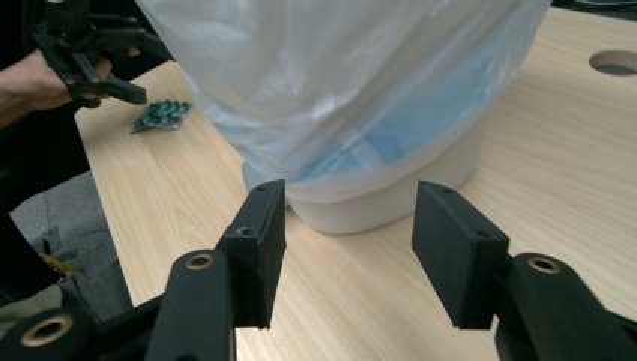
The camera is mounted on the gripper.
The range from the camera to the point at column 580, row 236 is 23.6 centimetres.
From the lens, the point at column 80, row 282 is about 43.6 centimetres away.
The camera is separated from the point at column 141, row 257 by 31.2 centimetres.
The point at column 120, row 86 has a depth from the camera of 35.0 centimetres.
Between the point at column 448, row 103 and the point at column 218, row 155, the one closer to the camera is the point at column 448, row 103.
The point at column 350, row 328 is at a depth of 23.0 centimetres.
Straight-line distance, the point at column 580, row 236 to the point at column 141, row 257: 37.0 centimetres.
